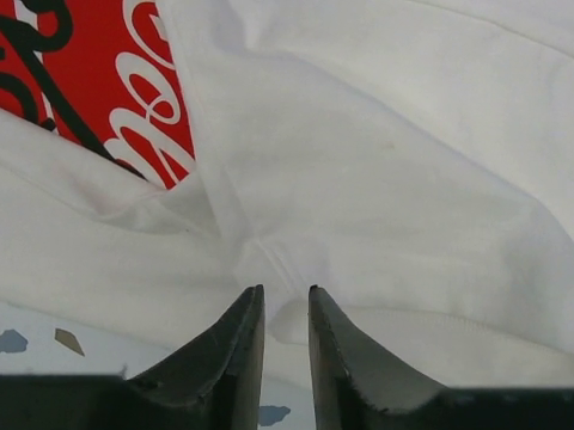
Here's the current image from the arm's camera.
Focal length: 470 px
camera depth of the spot at pixel (492, 24) (cm) = 21.2
depth at the spot at pixel (496, 381) (cm) = 22.1
the spot at pixel (55, 232) depth estimate (cm) = 22.7
the spot at pixel (187, 134) distance to camera (cm) = 22.1
